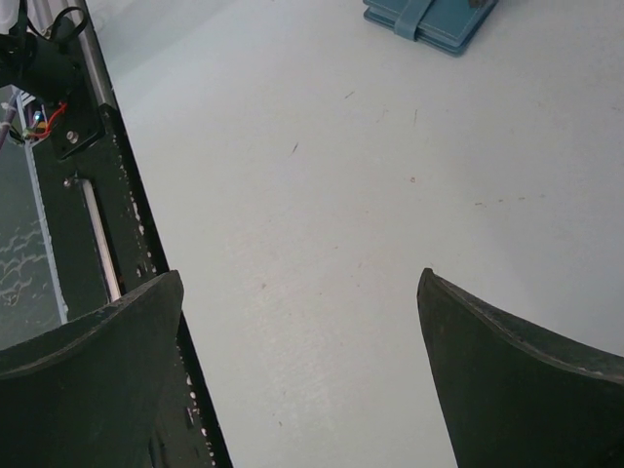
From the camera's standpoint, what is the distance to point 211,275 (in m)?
0.405

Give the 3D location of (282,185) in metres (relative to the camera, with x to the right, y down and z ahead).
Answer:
(-0.028, -0.046, 0.400)

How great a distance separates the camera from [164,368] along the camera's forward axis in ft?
0.424

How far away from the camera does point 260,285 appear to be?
1.268ft

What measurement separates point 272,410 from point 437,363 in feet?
0.871

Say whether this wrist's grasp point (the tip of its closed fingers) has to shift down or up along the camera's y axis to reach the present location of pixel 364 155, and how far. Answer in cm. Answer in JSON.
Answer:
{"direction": "up", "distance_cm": 8.8}

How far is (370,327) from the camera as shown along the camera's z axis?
34.7 centimetres

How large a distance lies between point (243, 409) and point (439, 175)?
26.3 cm

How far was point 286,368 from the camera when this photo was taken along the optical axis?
36.2 centimetres

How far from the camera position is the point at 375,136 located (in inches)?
14.98

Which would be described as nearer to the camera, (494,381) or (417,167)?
(494,381)

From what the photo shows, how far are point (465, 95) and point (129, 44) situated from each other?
40.1 centimetres

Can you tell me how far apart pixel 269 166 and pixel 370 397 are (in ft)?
0.745

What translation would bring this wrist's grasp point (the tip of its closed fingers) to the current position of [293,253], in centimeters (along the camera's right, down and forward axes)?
(-1.2, 0.1, 23.2)

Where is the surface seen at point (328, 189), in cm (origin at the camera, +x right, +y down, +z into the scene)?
(1.4, -4.0, 38.4)

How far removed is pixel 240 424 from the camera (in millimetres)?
364

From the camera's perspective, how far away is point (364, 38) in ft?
1.331

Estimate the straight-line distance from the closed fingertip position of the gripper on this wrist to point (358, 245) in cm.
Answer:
22.0

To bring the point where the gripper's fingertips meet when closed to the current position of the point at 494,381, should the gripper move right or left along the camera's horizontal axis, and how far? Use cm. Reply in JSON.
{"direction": "right", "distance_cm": 4.4}

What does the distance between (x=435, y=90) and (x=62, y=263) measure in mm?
428

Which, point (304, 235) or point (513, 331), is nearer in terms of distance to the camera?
point (513, 331)

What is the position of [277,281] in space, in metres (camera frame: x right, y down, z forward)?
(-0.032, 0.043, 0.381)

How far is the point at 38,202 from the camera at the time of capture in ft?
1.620

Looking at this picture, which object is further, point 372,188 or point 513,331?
point 372,188

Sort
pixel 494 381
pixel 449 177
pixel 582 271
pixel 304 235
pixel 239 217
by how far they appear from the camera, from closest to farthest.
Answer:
pixel 494 381, pixel 582 271, pixel 449 177, pixel 304 235, pixel 239 217

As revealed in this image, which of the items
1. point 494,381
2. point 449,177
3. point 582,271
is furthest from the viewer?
point 449,177

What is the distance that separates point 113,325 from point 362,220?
0.289 metres
